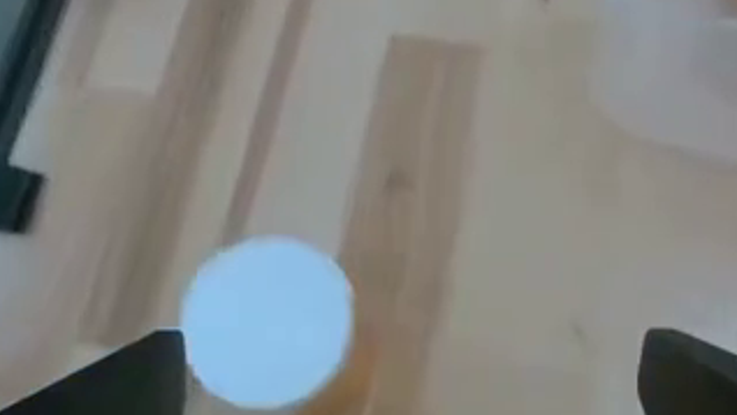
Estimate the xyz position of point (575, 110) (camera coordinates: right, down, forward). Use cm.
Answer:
(7.3, -3.4, 27.0)

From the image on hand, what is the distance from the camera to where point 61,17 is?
318 mm

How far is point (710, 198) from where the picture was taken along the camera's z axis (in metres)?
0.252

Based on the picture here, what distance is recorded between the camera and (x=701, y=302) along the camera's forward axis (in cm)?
24.1

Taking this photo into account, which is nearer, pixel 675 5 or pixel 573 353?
pixel 573 353

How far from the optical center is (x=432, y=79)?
28.2 cm

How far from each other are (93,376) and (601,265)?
19.7cm

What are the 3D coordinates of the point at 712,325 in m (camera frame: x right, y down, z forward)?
(0.108, 0.037, 0.237)

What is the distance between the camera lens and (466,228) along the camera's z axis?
0.260 m

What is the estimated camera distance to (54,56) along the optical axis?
31.1cm

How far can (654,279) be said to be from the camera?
245 mm

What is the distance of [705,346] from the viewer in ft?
0.323

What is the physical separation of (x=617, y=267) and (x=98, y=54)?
21.9 cm

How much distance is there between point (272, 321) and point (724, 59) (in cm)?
14.6

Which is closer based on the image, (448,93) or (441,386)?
(441,386)

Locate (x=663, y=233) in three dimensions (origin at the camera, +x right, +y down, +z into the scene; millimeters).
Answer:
(97, 9, 250)

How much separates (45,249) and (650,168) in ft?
0.725

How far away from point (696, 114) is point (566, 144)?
43mm

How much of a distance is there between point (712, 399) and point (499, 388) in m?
0.155

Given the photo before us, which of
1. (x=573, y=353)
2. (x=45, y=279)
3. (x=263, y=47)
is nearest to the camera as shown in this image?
(x=573, y=353)

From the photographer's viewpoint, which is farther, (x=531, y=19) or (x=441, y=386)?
(x=531, y=19)

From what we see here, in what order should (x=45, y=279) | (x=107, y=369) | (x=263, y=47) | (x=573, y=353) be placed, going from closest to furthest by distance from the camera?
(x=107, y=369)
(x=573, y=353)
(x=45, y=279)
(x=263, y=47)

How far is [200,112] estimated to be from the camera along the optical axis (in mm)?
291
